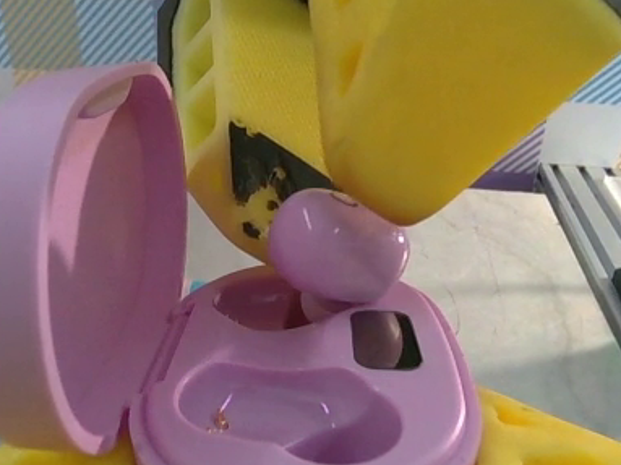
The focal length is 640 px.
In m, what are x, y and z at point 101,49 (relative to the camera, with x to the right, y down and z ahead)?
(-0.238, -0.208, 0.707)

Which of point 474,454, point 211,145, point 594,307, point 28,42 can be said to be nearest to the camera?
point 474,454

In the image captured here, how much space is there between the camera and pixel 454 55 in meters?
0.070

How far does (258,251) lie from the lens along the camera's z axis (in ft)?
0.301

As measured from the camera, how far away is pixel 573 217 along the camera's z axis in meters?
0.624

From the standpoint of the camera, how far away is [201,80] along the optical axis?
107 mm

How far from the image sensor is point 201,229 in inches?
22.87

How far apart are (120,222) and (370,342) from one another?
0.039 metres

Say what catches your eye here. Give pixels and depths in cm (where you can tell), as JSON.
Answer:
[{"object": "open purple charging case", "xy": [297, 439]}, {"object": "purple earbud", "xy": [338, 248], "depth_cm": 8.2}]

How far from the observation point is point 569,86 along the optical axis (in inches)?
2.95

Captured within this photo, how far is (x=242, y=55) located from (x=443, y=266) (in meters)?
0.461

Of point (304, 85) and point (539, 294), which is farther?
point (539, 294)

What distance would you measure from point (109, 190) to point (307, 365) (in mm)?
35

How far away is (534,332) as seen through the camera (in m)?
0.475

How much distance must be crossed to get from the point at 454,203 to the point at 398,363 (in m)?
0.581

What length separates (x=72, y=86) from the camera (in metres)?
0.060

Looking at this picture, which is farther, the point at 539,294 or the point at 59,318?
the point at 539,294

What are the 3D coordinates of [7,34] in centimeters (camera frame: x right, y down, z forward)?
(-34.7, -22.6, 70.8)
